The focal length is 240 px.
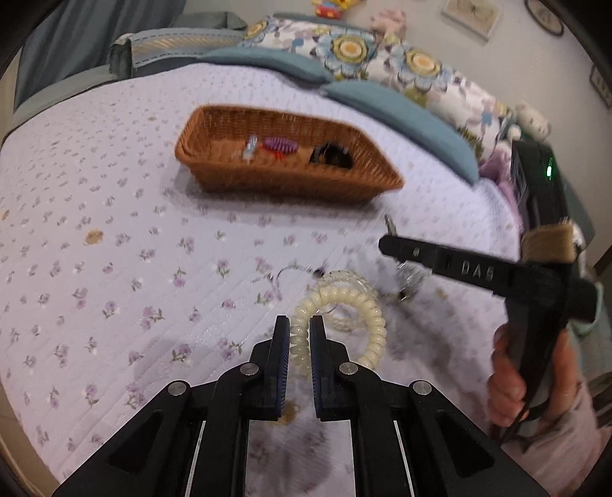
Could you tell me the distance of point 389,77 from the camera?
0.70 meters

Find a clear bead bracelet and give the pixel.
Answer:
[340, 325]

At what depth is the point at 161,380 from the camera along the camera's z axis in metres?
0.12

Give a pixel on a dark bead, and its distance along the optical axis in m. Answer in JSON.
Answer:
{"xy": [319, 273], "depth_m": 0.228}

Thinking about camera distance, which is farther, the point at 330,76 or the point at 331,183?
the point at 330,76

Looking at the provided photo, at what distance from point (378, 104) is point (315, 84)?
0.873 feet

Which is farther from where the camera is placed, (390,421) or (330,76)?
(330,76)

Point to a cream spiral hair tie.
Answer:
[367, 310]

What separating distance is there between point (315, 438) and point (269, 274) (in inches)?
5.55

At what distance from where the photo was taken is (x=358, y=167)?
361 millimetres

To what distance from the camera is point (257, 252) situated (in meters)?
0.22

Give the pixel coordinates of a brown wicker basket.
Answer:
(214, 153)

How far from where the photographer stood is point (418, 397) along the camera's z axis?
6.0 centimetres

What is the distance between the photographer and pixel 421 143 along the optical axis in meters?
0.66

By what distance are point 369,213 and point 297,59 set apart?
78.2cm

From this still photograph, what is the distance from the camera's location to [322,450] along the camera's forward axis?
122 millimetres

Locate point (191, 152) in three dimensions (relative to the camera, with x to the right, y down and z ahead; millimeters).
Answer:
(-111, -111, 203)

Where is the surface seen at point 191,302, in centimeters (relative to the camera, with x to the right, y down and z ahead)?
(-8.5, 3.1, 16.7)

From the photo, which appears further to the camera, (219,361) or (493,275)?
(219,361)

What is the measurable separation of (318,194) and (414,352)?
0.22 meters

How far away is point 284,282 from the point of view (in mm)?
208
